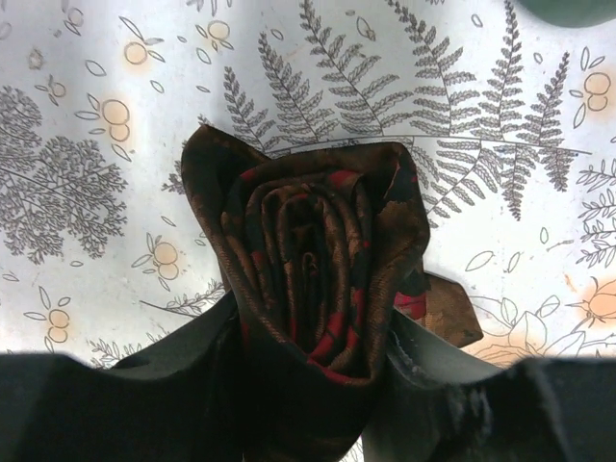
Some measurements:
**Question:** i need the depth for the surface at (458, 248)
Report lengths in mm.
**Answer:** 165 millimetres

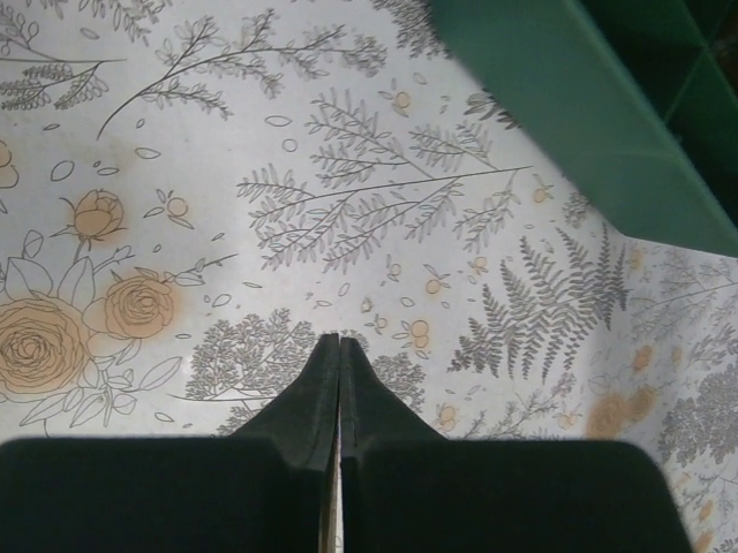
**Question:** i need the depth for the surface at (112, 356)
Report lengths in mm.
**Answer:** 197 millimetres

